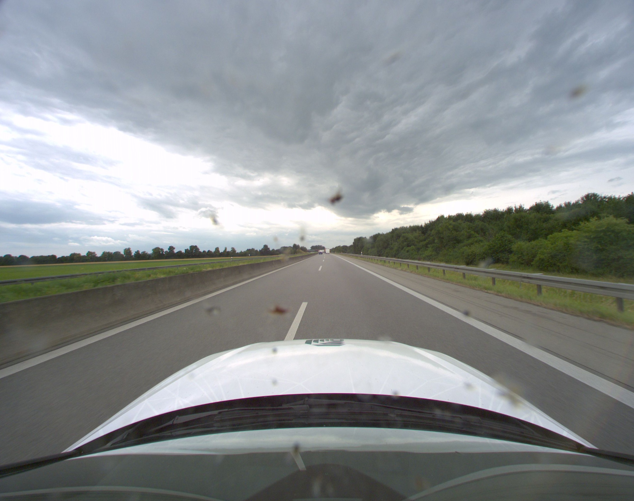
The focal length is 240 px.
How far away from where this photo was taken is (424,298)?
7.40 metres

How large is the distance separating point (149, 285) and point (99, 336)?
2.13 metres

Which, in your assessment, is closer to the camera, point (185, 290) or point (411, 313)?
point (411, 313)

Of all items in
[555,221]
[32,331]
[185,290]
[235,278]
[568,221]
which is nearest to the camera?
[32,331]

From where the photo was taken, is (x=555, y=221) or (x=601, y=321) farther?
(x=555, y=221)

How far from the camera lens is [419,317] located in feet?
17.4

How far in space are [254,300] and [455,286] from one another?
25.5 feet

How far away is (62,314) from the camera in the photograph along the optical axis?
432 centimetres

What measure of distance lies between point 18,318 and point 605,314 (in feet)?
35.0

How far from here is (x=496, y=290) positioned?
8083 mm

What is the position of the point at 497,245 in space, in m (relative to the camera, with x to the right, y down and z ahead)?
(27.22, -0.55, 36.76)

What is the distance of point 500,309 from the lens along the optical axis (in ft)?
19.1

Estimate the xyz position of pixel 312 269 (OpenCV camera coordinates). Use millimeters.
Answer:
(-700, 1671, 19382)

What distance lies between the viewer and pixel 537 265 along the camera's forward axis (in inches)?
1139

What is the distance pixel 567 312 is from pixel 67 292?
10.5 m

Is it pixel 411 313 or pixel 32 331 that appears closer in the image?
pixel 32 331

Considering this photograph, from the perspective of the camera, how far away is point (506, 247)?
35.9m

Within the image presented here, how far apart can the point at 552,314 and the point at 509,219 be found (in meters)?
75.2

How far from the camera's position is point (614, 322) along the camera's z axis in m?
4.67

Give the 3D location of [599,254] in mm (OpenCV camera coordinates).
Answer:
(26829, 500, 22910)

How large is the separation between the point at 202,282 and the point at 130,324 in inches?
158

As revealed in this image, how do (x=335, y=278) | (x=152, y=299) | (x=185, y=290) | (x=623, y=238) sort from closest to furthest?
(x=152, y=299)
(x=185, y=290)
(x=335, y=278)
(x=623, y=238)

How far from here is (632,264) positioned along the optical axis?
19714 mm
